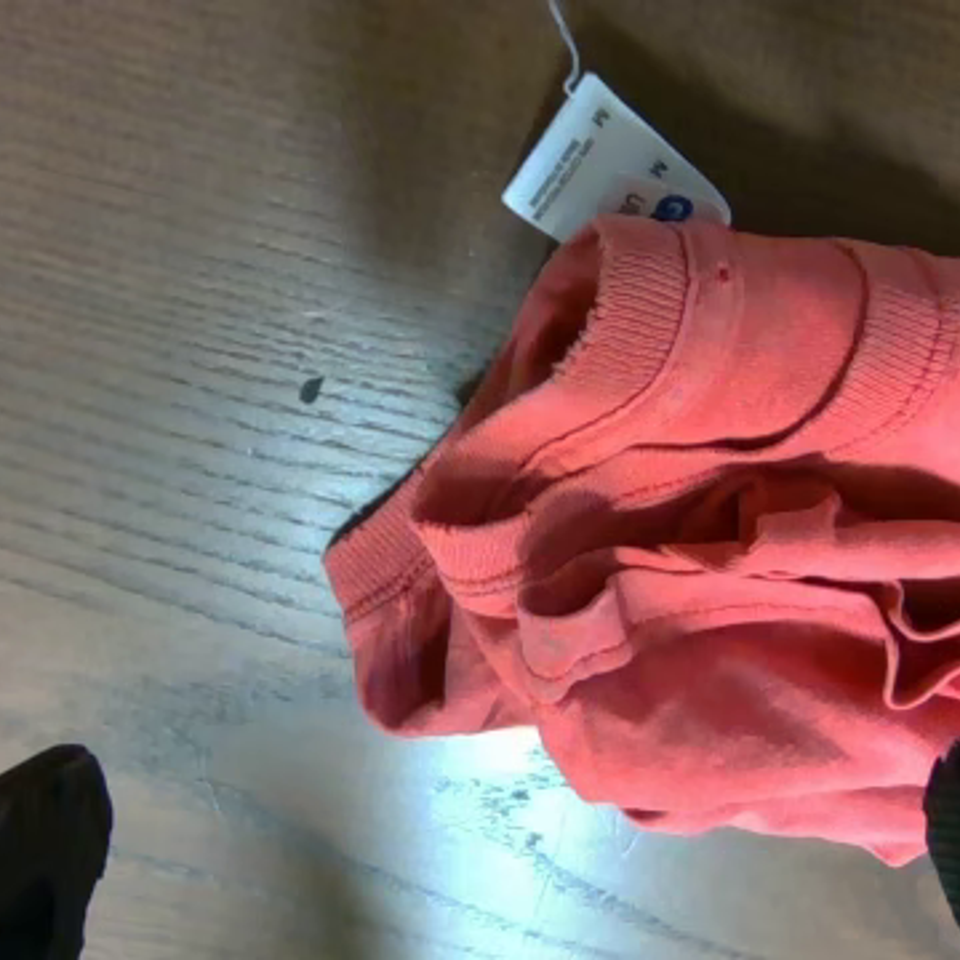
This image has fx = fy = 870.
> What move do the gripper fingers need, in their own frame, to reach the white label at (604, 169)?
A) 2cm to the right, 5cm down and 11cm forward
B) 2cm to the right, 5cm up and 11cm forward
B)
